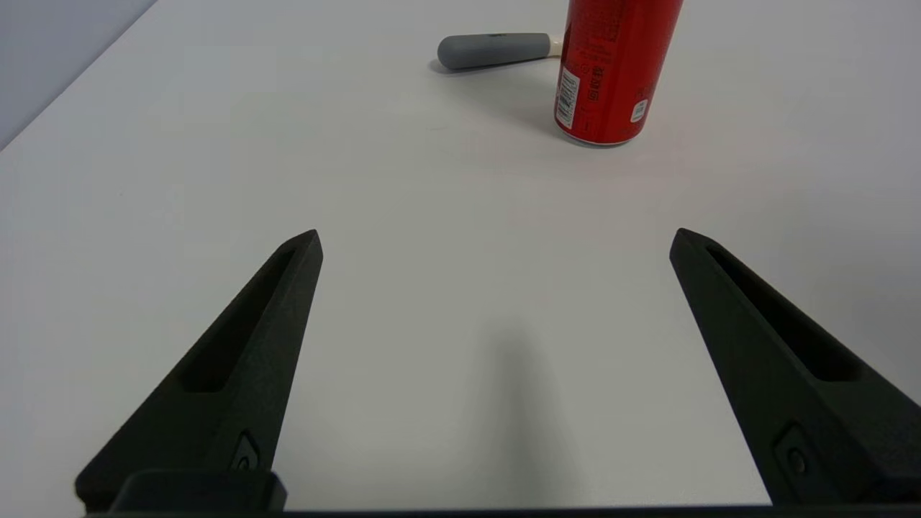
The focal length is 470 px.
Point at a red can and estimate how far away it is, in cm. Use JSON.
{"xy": [619, 29], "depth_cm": 23.0}
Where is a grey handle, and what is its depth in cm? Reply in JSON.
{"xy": [468, 51], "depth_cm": 33.0}
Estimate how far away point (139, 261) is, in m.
0.224
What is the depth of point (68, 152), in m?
0.285
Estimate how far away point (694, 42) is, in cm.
38.5
